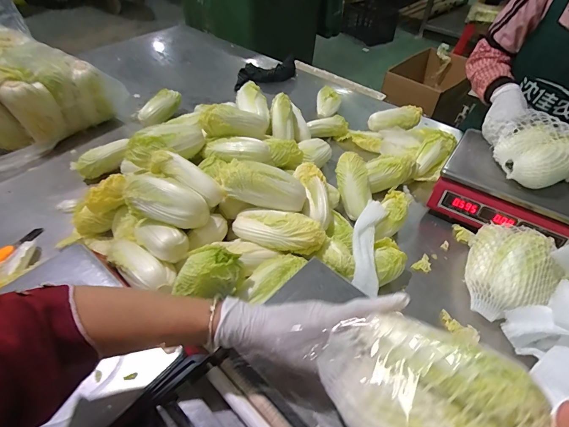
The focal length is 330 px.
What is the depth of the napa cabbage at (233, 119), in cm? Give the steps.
Edge pixels: (198, 120), (269, 123)
Physical span ≈ 15.8 cm
Span in pixels = sqrt((269 - 198)^2 + (123 - 120)^2) = 71 px
Distance = focal length * physical span / span in pixels = 330 * 15.8 / 71 = 73.4 cm
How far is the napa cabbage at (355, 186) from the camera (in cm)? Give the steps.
Edge pixels: (344, 152), (356, 220)
Physical span ≈ 15.5 cm
Span in pixels = sqrt((356 - 344)^2 + (220 - 152)^2) = 69 px
Distance = focal length * physical span / span in pixels = 330 * 15.5 / 69 = 74.1 cm
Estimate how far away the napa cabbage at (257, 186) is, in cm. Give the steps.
Edge pixels: (220, 174), (305, 196)
Physical span ≈ 16.3 cm
Span in pixels = sqrt((305 - 220)^2 + (196 - 174)^2) = 88 px
Distance = focal length * physical span / span in pixels = 330 * 16.3 / 88 = 61.1 cm
